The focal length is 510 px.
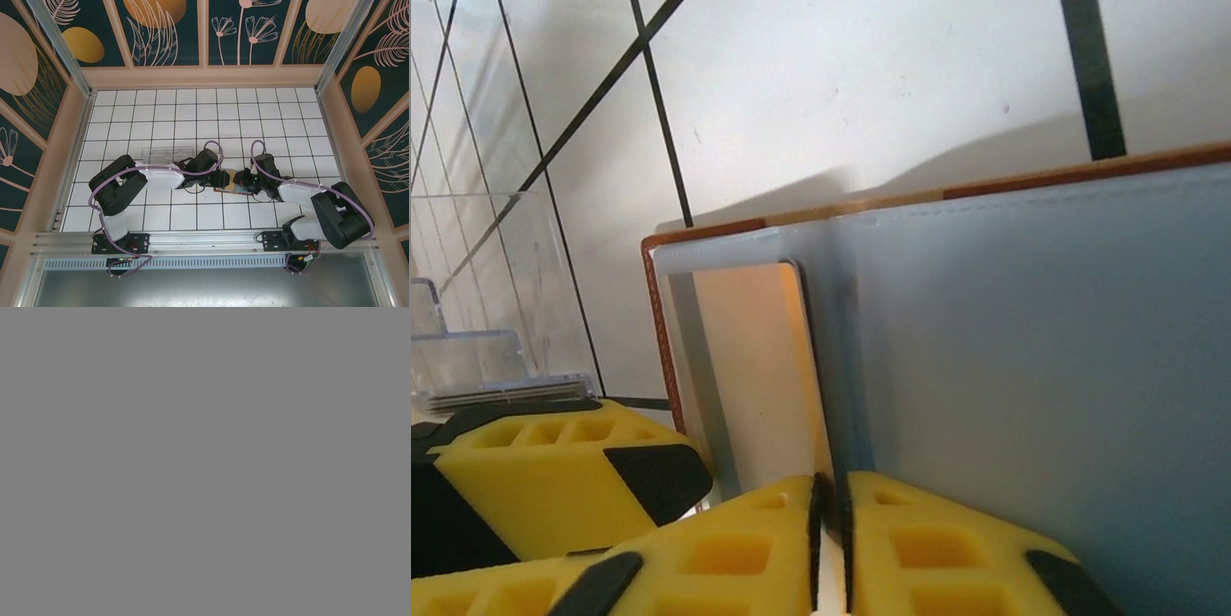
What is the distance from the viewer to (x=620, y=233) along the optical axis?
0.16 m

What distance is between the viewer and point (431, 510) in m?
0.12

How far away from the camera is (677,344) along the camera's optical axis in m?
0.13

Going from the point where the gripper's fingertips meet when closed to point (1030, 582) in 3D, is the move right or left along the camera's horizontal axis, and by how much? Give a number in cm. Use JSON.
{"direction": "right", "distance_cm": 2.1}

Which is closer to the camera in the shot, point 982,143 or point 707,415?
point 982,143

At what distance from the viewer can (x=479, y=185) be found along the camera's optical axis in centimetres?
28.5

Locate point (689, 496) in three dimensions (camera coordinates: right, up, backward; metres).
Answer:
(-0.034, -0.048, -0.131)

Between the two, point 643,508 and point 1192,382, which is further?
point 643,508

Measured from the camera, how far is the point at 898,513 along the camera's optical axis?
0.07 metres

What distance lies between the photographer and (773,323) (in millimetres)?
94

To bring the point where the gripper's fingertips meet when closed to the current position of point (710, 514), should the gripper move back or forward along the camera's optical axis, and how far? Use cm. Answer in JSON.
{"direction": "back", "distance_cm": 1.9}

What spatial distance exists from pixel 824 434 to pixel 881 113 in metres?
0.06

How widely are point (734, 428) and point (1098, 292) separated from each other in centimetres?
8.2

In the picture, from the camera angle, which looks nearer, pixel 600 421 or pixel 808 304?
pixel 808 304

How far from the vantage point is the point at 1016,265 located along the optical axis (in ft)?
0.20

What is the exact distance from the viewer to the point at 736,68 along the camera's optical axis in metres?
0.11

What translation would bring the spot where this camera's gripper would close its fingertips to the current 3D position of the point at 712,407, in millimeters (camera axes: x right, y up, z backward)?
(-28, 12, -28)

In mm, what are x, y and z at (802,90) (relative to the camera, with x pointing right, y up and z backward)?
(-3, 42, -94)

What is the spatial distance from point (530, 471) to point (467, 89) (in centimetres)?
23.6

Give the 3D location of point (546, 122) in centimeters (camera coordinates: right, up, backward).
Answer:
(-10.5, 7.3, -19.2)

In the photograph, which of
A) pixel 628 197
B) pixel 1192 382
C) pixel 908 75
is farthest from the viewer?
pixel 628 197

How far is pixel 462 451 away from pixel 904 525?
4.40 inches

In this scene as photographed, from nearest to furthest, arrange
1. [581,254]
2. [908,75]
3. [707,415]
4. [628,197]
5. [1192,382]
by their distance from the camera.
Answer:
[1192,382] → [908,75] → [707,415] → [628,197] → [581,254]

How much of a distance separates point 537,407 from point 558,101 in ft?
0.36

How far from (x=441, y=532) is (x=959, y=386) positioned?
13.2 cm

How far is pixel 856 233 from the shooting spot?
0.08 metres

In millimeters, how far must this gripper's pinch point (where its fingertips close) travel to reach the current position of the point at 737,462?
31
